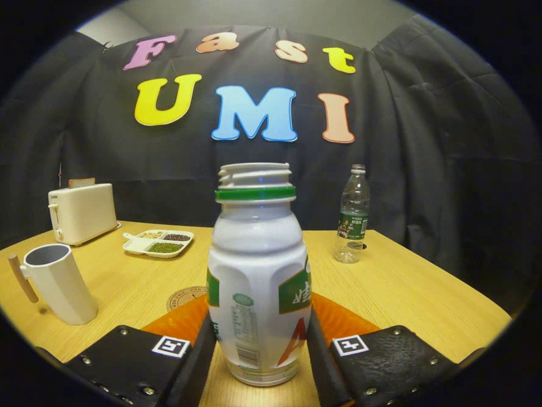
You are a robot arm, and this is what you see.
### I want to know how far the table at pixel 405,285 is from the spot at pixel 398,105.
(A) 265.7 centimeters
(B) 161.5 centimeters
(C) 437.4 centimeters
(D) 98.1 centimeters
(D)

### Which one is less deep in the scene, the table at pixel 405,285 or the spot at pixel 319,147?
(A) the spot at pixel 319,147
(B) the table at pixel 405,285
(B)

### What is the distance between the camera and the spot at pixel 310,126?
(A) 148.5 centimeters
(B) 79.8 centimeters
(B)

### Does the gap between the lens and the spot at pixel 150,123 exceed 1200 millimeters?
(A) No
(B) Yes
(A)

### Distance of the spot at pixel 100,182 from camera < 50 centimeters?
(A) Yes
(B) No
(B)

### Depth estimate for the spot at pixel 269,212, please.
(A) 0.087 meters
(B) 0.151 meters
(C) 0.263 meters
(A)

